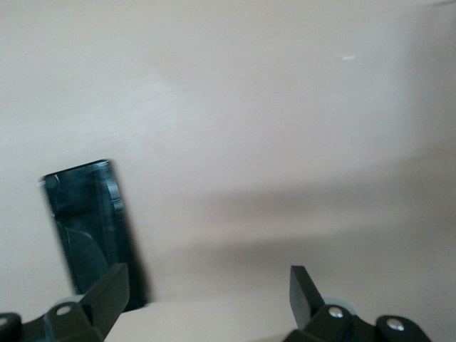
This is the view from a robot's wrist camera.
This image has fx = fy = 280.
how far is the small dark phone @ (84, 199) in front of gripper along the direction its pointing
A. 12 cm
B. 6 cm
C. 2 cm
D. 3 cm
Answer: A
Relative to where the hand is now, is the small dark phone left or right?
A. right
B. left
Answer: B
